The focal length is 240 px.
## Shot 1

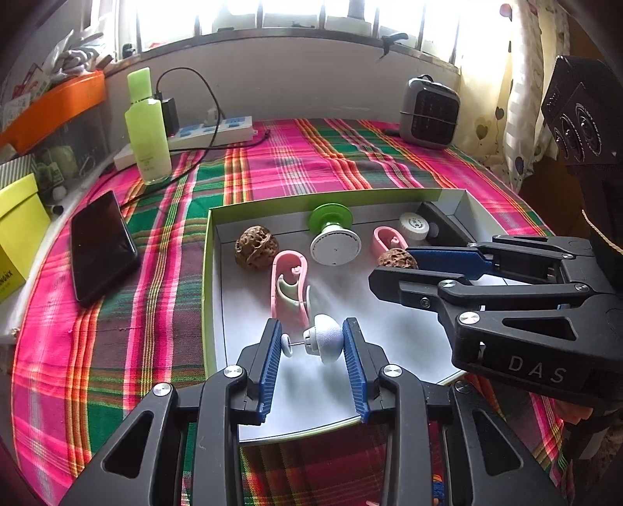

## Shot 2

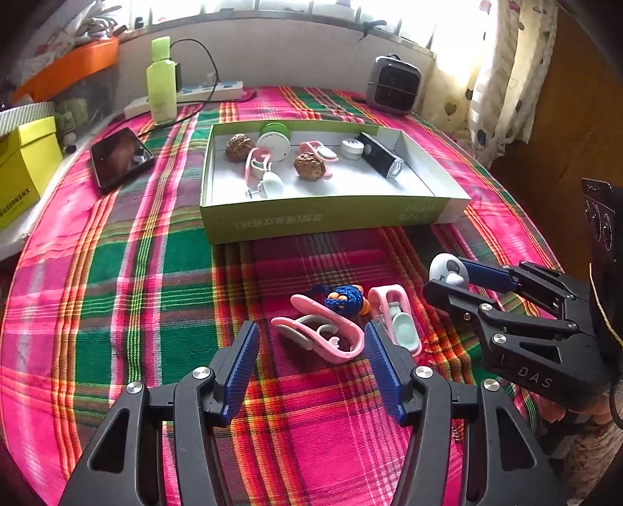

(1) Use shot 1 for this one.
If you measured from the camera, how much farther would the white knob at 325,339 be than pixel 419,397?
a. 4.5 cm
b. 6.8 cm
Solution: a.
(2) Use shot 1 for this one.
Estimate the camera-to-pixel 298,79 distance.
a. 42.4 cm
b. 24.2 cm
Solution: a.
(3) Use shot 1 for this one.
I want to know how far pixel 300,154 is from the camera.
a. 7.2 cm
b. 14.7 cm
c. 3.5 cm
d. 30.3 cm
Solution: d.
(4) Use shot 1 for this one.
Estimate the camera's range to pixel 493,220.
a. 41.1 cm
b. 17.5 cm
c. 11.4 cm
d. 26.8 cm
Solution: b.
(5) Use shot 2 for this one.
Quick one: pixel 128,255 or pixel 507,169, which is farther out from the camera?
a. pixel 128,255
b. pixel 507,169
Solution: b.
